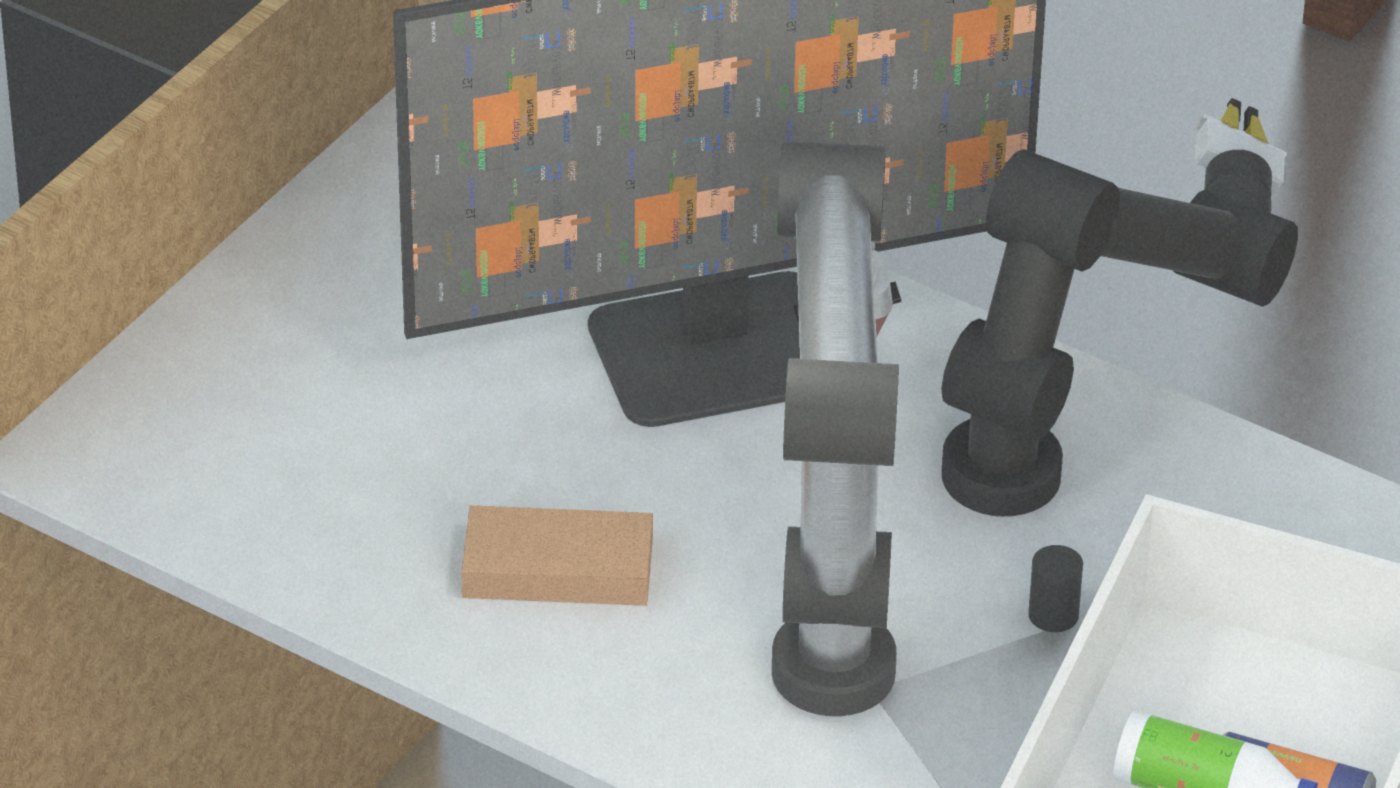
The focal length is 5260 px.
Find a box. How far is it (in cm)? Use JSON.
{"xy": [557, 555], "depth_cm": 462.8}
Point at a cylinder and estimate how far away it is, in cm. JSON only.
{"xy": [1055, 588], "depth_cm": 457.3}
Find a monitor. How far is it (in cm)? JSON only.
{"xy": [683, 164], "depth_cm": 471.4}
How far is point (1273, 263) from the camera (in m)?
4.793
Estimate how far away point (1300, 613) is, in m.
4.572
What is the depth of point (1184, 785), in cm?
437.7
